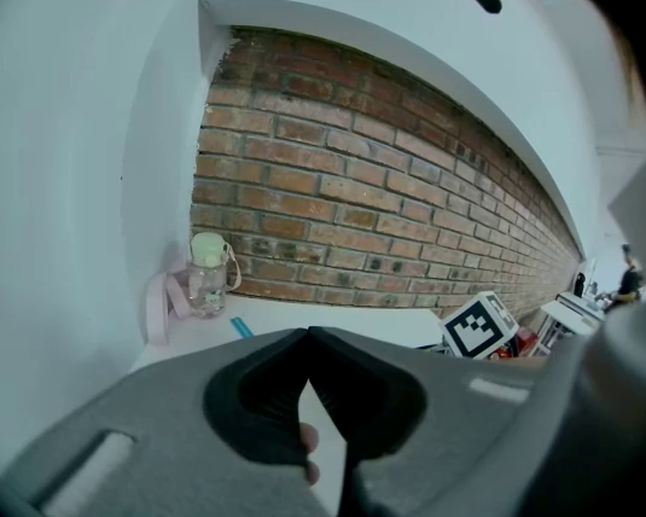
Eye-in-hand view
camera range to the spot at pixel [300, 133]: 0.362 m
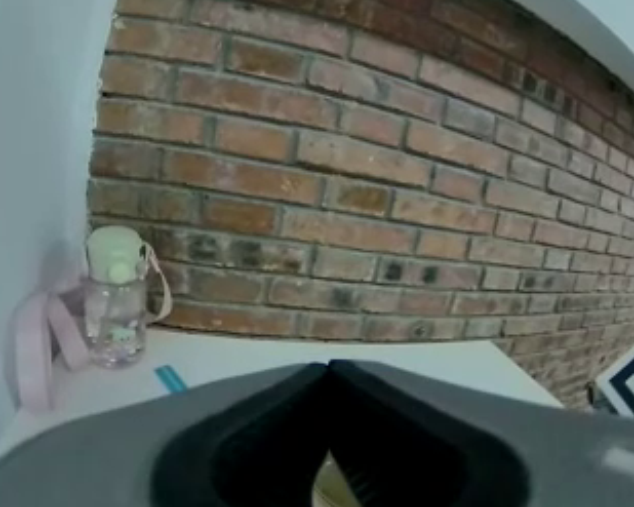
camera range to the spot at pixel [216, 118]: 0.407 m
